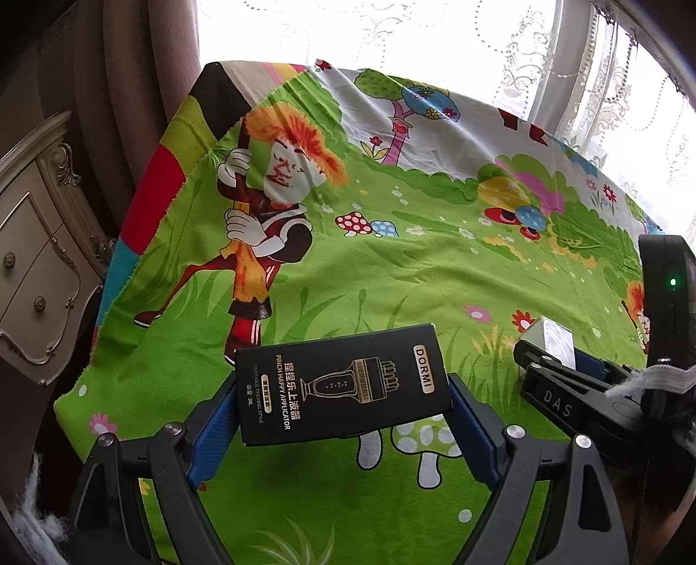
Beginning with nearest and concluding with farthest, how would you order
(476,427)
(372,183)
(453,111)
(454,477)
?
(476,427), (454,477), (372,183), (453,111)

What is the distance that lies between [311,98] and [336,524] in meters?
0.389

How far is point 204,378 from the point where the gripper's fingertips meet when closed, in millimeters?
80

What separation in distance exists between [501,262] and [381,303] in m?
0.160

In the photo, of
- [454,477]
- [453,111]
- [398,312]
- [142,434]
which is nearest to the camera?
[142,434]

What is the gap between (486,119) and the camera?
316 millimetres

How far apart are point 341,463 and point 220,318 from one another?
114mm

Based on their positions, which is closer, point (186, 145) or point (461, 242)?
point (186, 145)

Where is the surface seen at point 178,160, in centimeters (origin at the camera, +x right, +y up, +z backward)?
(-11.7, 10.0, -14.5)

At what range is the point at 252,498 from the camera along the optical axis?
11.0cm

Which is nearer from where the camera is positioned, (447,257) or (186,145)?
(186,145)

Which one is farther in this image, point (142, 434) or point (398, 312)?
point (398, 312)

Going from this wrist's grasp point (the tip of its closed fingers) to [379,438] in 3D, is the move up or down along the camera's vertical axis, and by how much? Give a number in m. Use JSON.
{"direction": "down", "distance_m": 0.048}

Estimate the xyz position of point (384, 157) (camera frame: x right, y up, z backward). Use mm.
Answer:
(53, 182, -306)

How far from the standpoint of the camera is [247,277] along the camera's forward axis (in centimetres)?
17.7

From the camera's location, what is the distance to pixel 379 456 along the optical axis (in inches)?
5.45

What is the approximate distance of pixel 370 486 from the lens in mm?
127

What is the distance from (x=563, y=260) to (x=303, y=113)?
0.383m

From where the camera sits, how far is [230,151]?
0.592 feet

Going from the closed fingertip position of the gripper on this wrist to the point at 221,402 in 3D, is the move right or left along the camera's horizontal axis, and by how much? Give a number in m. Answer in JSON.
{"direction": "left", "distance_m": 0.043}

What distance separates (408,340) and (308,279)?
4.50 inches

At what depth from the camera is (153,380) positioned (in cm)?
11.9

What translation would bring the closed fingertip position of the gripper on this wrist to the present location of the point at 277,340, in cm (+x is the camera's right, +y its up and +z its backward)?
(-4.4, 0.8, -4.3)

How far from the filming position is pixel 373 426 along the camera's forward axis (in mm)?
89

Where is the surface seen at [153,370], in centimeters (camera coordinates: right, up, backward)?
(-10.9, -4.0, -12.2)

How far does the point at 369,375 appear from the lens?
0.097 metres

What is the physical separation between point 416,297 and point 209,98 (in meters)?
0.234
